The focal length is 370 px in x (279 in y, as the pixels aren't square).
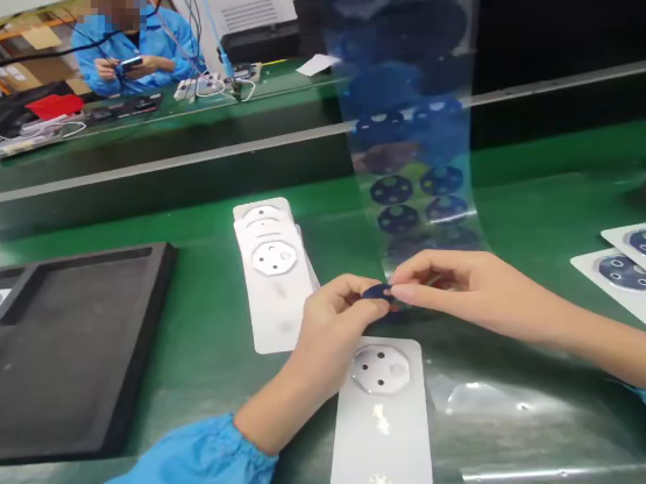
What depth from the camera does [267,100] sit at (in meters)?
0.941

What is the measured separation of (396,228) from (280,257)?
0.476 feet

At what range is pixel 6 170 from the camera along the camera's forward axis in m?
1.046

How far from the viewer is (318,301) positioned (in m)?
0.345

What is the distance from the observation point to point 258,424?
0.992 feet

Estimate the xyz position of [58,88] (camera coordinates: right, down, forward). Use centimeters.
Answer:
(-106.1, -80.3, 127.9)

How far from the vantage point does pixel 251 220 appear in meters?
0.480

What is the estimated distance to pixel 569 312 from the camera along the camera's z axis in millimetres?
289

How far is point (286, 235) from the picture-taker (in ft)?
1.498

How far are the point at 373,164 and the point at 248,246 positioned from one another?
0.654ft

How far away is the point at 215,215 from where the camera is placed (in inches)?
23.72

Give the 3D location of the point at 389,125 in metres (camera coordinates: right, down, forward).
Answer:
(0.067, -0.156, 0.363)

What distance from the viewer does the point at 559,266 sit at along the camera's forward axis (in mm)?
442

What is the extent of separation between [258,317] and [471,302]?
22.9 cm

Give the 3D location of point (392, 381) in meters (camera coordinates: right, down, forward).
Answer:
(0.061, 0.164, 0.380)
